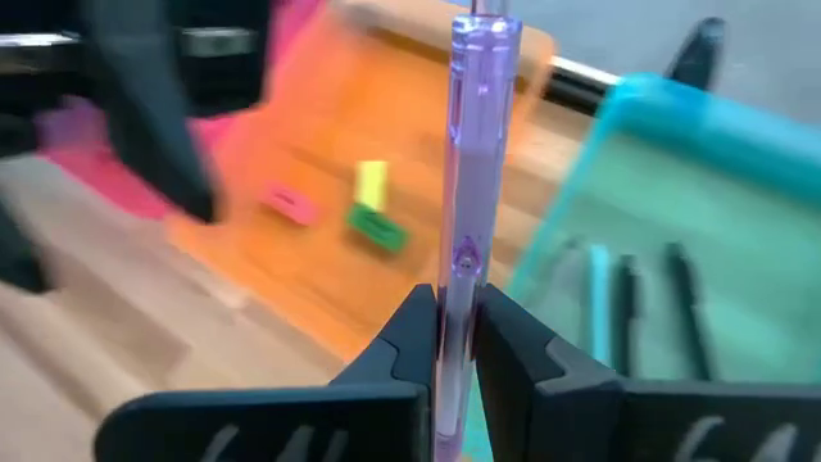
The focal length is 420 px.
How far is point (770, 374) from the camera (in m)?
0.261
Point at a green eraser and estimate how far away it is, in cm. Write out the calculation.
Pixel: (368, 222)
Edge pixels: (350, 209), (403, 245)
Apparent span = sqrt((403 - 350)^2 + (245 - 209)^2) = 64 px
Actual span: about 5.1 cm
Distance = focal length * actual span / apparent span = 420 * 5.1 / 64 = 33.5 cm
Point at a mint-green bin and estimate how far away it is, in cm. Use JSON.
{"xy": [697, 172], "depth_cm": 30.5}
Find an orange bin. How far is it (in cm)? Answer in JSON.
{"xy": [352, 111], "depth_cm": 37.6}
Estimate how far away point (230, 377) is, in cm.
32.0
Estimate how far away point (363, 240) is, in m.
0.336
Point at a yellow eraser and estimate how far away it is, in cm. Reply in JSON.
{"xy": [372, 172], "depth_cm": 34.5}
